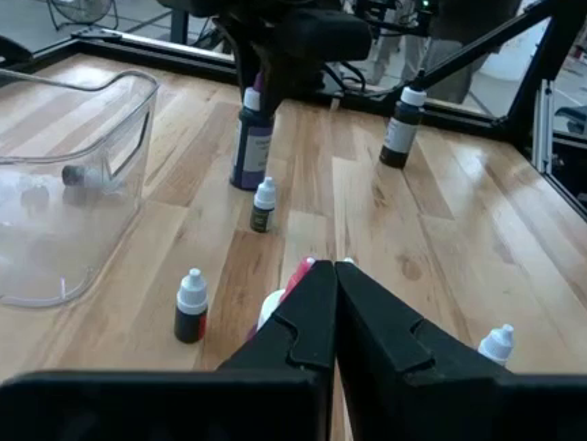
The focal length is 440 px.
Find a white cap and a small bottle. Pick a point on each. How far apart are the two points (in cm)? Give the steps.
White cap: at (192, 298), depth ≈ 25.0 cm
Small bottle: at (406, 117), depth ≈ 52.5 cm
Offset across the image ≈ 24.7 cm
Depth offset = 52.5 − 25.0 = 27.5 cm
Total distance = √(offset across the image² + depth offset²) = √(24.7² + 27.5²) = 37.0 cm
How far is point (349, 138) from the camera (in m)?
0.61
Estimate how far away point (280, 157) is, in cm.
51.4
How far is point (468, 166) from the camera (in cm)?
60.7
